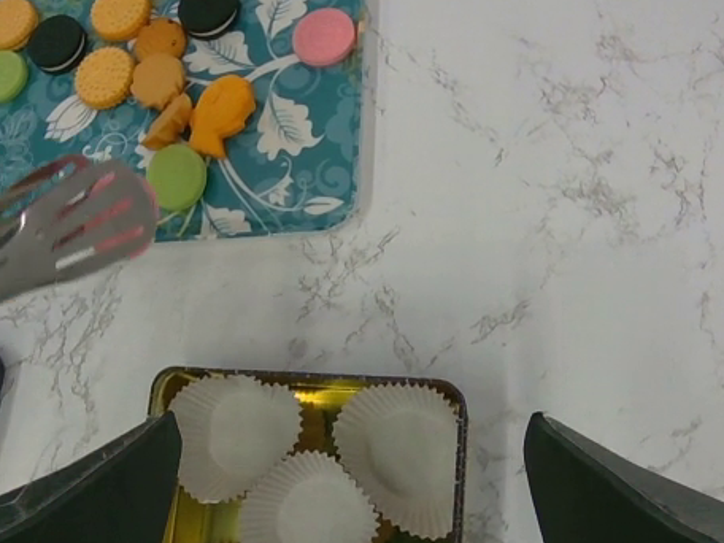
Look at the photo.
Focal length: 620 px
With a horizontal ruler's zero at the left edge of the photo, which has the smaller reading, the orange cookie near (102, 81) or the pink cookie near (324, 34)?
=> the orange cookie
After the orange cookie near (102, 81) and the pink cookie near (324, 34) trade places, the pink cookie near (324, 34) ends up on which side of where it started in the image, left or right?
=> left
